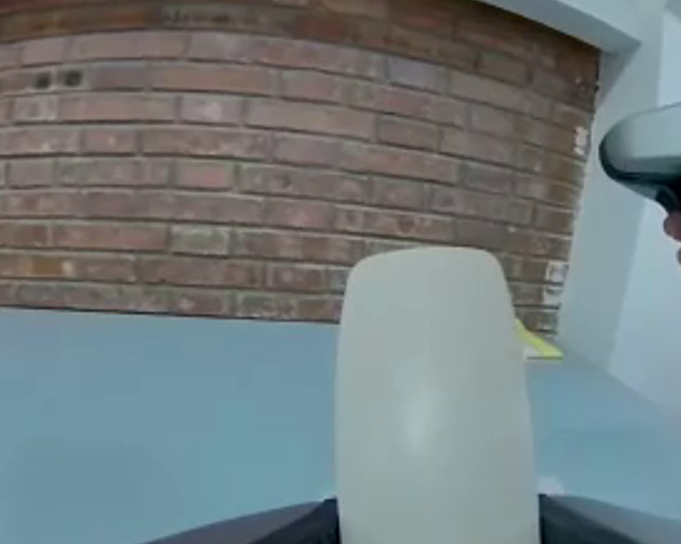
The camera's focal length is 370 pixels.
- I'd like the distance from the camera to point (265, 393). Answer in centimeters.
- Looks like 47.2 centimeters.
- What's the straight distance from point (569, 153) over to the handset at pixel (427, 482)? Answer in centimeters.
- They're about 87.2 centimeters apart.
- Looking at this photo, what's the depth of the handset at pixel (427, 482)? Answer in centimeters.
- I'd say 7.1 centimeters.
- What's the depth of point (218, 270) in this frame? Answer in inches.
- I'd estimate 28.5 inches.
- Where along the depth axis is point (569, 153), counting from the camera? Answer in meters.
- Roughly 0.725 meters.
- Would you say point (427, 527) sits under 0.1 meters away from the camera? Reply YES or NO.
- YES
